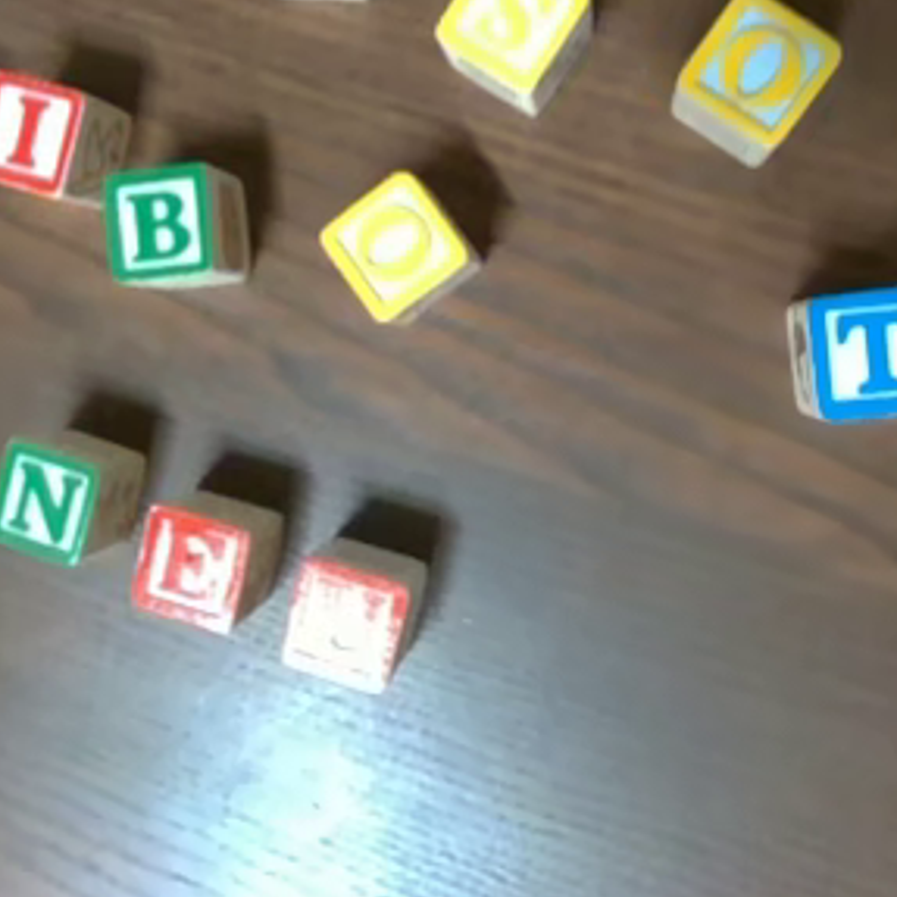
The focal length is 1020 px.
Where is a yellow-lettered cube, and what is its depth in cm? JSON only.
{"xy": [761, 70], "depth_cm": 24.6}
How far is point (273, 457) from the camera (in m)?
0.303
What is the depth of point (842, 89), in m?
0.271
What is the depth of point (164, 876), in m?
0.315
